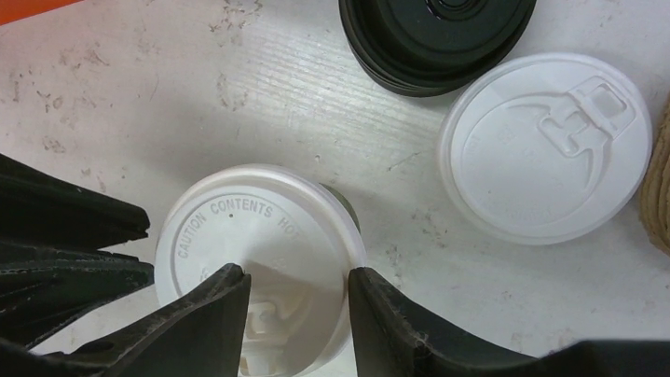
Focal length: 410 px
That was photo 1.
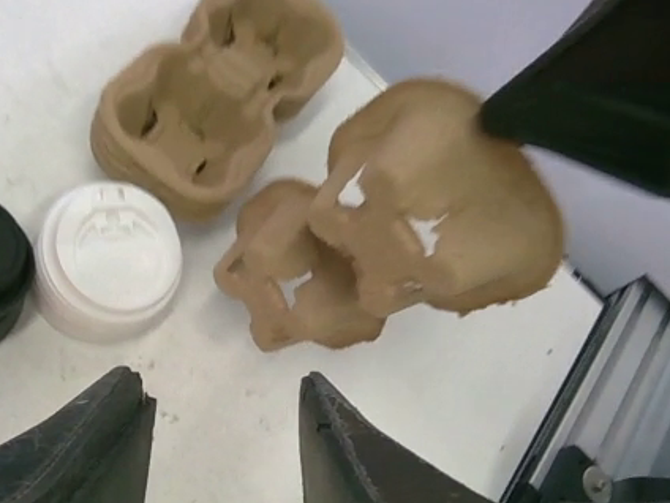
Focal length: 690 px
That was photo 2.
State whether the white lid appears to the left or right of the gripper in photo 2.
left

